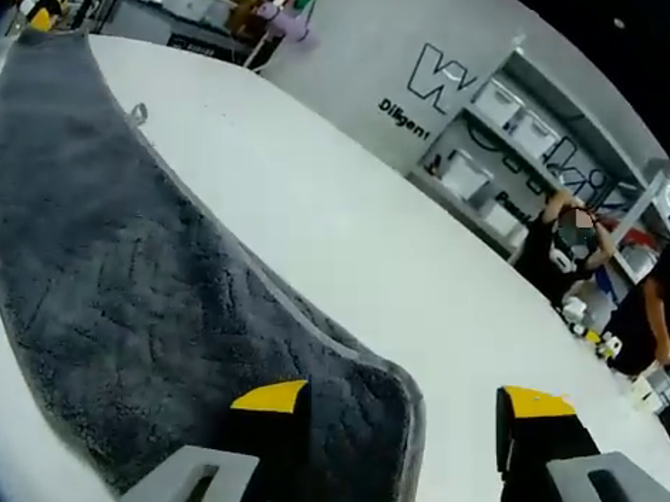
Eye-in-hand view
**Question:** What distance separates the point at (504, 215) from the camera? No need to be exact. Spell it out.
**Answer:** one hundred eighty-five centimetres

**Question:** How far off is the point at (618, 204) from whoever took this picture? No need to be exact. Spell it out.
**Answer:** one hundred eighty-four centimetres

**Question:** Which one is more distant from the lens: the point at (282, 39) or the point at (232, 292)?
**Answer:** the point at (282, 39)

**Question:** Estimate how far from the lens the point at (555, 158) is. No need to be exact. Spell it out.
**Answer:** one hundred ninety-nine centimetres

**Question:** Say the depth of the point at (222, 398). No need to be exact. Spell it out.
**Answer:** twelve centimetres

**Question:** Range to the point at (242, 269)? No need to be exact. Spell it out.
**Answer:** seventeen centimetres

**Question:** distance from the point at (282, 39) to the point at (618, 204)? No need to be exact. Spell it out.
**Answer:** three hundred fifty-three centimetres

